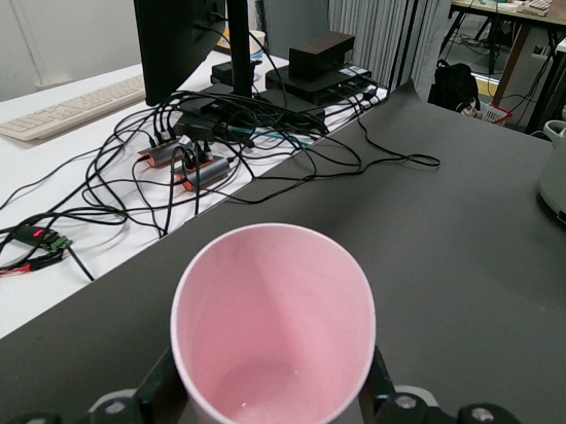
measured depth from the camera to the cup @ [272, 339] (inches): 7.5
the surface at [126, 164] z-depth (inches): 32.0
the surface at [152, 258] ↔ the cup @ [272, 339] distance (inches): 17.9
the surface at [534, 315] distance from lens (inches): 20.9
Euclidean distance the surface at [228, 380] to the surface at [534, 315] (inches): 20.2
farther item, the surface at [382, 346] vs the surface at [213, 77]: surface at [213, 77]
